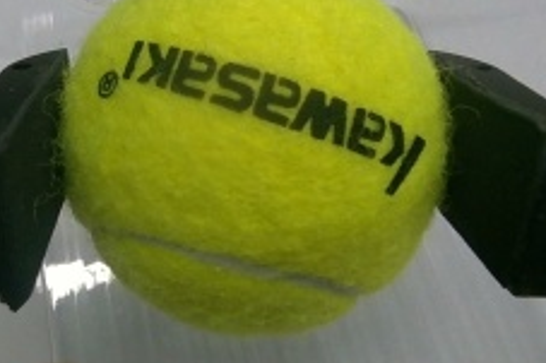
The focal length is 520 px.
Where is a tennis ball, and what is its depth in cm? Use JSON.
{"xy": [251, 138], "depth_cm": 7.6}
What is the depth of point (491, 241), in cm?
8.7
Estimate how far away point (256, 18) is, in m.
0.079
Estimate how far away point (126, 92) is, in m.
0.082
